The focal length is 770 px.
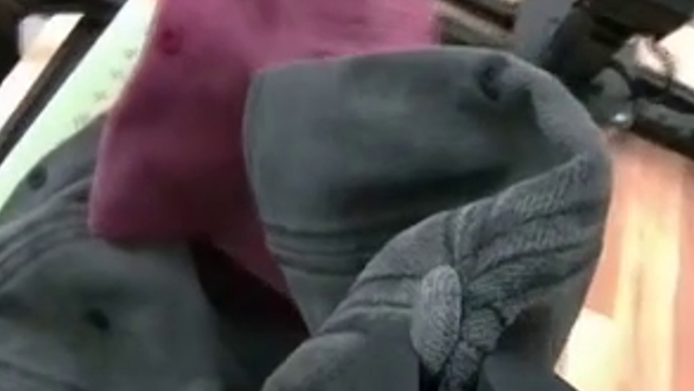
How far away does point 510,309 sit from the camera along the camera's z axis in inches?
3.90

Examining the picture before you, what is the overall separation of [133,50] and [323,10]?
157 mm

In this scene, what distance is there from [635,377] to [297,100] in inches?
20.08

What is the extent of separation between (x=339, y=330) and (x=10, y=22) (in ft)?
1.723

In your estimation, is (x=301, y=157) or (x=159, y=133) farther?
(x=159, y=133)

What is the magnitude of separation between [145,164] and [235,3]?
58 millimetres

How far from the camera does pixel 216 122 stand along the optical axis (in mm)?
238

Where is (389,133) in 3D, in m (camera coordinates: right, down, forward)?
(0.008, -0.011, 0.136)

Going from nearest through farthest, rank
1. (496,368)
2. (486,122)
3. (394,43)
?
(496,368), (486,122), (394,43)

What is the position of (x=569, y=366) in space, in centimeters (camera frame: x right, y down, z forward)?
(16.7, 12.8, 56.2)

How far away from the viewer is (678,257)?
2.141ft

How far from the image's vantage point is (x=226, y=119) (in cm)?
23.9

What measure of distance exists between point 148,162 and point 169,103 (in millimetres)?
23

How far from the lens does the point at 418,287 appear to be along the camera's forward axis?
104mm

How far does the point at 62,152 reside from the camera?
26.8cm

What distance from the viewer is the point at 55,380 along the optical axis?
0.808ft

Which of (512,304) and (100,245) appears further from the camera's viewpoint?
(100,245)

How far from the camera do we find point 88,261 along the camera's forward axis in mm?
244

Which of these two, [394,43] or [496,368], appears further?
[394,43]

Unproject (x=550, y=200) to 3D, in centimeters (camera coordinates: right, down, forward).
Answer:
(2.9, 0.1, 10.8)

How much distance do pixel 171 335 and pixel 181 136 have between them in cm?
6.3

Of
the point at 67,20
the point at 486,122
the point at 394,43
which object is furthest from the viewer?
the point at 67,20

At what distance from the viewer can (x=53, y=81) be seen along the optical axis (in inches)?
21.33
